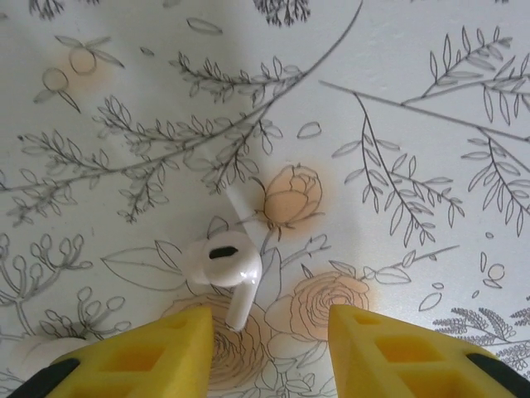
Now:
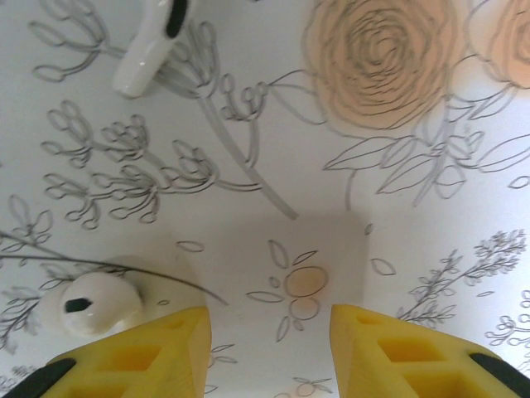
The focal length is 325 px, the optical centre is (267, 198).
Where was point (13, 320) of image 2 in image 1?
out of view
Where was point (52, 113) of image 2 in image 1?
out of view
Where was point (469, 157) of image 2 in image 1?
[310, 390]
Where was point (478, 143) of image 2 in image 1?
[313, 381]
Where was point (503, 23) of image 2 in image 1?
[292, 311]
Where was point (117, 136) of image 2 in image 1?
out of view
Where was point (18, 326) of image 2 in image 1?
out of view
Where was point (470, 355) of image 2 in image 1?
on the gripper
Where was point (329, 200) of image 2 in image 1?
out of view
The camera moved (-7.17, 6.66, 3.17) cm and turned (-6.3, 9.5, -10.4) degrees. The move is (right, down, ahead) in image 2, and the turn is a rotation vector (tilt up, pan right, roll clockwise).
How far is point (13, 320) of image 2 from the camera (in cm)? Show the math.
In image 1: out of view, so can't triangulate
Estimated depth ≈ 8.6 cm
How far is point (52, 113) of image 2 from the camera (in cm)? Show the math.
In image 1: out of view, so can't triangulate
Estimated depth ≈ 6.9 cm
